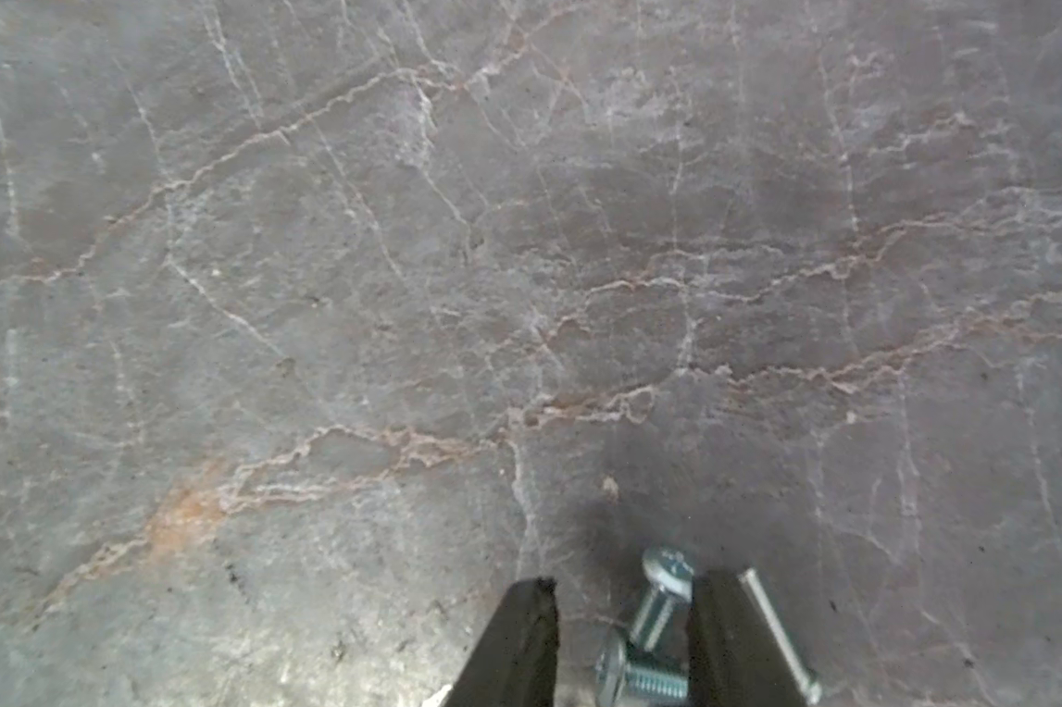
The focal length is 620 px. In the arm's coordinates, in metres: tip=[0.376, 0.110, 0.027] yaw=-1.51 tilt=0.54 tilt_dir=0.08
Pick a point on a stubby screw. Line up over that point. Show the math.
Stubby screw: pixel (664, 563)
Spot straight below the gripper: (627, 582)
Gap right in the image ≈ 0.006 m
Gap up in the image ≈ 0.003 m
Image right, in the arm's axes = (cos(yaw), sin(yaw)) = (cos(-1.51), sin(-1.51)) = (0.061, -0.998)
Image up, in the arm's axes = (-sin(yaw), cos(yaw)) = (0.998, 0.061)
Move = gap right · image right + gap up · image up = 0.006 · (0.061, -0.998) + 0.003 · (0.998, 0.061) = (0.003, -0.006) m
New position = tip + move = (0.376, 0.110) + (0.003, -0.006) = (0.379, 0.104) m
Length of the move = √(0.003² + (-0.006)²) = 0.007 m
Lined up to begin with (within 0.02 m)? 0.007 < 0.02, so yes
